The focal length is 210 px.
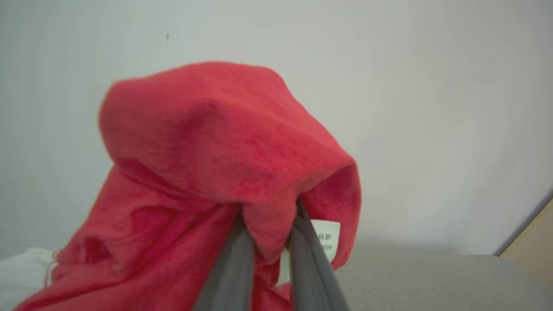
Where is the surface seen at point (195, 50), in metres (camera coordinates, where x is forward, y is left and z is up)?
(0.293, 0.113, 0.171)

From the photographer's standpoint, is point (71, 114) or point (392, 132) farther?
point (392, 132)

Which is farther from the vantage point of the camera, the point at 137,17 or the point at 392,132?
the point at 392,132

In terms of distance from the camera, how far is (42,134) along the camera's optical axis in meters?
0.301

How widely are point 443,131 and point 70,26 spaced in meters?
0.643

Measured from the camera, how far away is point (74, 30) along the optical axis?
256 mm

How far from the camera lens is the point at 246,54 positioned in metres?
0.308

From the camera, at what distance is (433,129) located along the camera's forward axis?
0.421 meters

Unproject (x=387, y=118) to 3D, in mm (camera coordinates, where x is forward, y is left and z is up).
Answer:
(394, -210, 100)

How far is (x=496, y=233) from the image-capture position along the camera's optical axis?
673mm

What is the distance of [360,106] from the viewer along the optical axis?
14.71 inches

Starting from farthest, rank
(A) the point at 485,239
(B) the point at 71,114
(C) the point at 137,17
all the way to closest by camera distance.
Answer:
(A) the point at 485,239 > (B) the point at 71,114 > (C) the point at 137,17

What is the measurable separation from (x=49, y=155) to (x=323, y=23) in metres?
0.467

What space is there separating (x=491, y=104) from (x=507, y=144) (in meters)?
0.145

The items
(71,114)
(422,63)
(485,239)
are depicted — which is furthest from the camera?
(485,239)

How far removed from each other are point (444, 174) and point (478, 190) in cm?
15.1

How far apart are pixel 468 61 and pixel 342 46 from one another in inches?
9.99

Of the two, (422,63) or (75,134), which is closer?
(75,134)

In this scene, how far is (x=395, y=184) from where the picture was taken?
0.472m

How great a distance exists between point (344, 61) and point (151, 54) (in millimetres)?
285

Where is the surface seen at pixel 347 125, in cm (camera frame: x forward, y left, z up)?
(38.7, -13.1, 8.5)

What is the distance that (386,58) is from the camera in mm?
343

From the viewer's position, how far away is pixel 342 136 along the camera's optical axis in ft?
1.294
